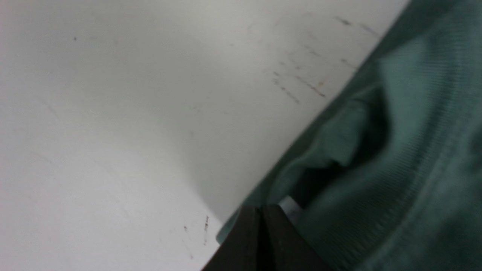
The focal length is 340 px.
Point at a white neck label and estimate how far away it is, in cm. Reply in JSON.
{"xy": [292, 205], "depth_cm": 14.8}
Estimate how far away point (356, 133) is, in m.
0.138
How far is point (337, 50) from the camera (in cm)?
15.4
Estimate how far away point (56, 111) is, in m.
0.226
